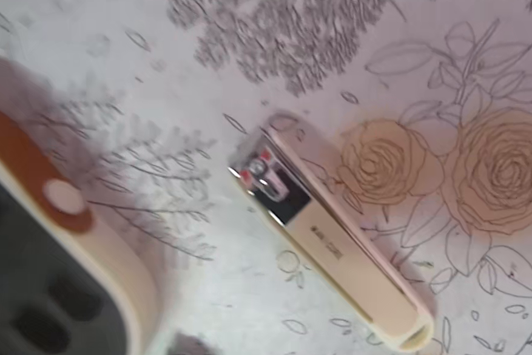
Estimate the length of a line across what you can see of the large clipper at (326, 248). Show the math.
True size ~ 1.9 cm
Edge pixels: (310, 263), (357, 223)
Size in pixels = sqrt((357 - 310)**2 + (263 - 223)**2) = 62 px
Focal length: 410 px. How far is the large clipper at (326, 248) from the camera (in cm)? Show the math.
Depth = focal length * true size / size in pixels = 410 * 1.9 / 62 = 12.6 cm
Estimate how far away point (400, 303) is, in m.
0.135
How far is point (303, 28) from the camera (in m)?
0.124
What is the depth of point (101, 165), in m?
0.135
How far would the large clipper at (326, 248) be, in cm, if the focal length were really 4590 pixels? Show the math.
Depth = focal length * true size / size in pixels = 4590 * 1.9 / 62 = 140.7 cm
